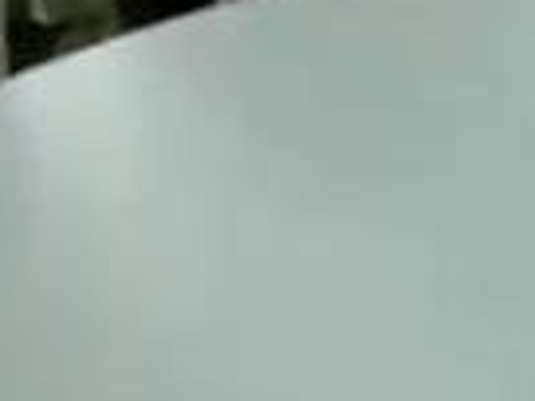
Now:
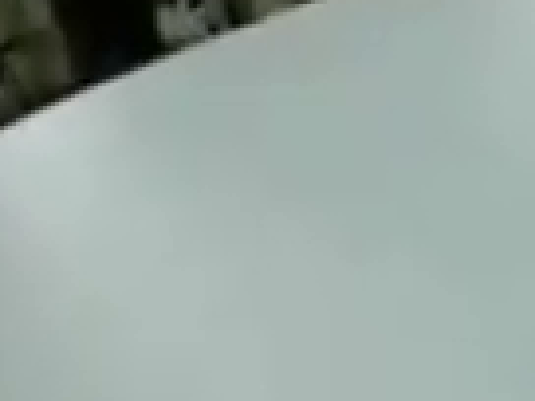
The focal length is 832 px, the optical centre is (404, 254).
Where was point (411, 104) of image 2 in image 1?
[469, 51]
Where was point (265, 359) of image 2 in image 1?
[298, 279]
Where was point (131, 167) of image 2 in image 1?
[174, 100]
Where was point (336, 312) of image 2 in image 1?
[379, 236]
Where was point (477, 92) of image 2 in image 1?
out of view
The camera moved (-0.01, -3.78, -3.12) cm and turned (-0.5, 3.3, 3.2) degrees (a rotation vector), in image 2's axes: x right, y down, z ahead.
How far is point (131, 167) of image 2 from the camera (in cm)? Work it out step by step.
Match in image 1: (174, 100)
Lens distortion: too large to triangulate
Depth by eye: about 55.8 cm
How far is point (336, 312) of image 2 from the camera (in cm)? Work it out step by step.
Match in image 1: (379, 236)
Lens distortion: small
Corrected for the turn = (379, 236) rotated by (0.5, -3.3, -3.2) degrees = (330, 231)
Shift in y = 231 - 312 = -81 px
Pixels from centre = 231 - 254 = -23 px
Depth = (focal length * move down - pixels from centre * move ahead) / shift = (832 * (-3.78) - (-23) * (-3.12)) / (-81) = (-3144.96 - 71.76) / (-81) = -3216.72 / (-81) = 39.7 cm
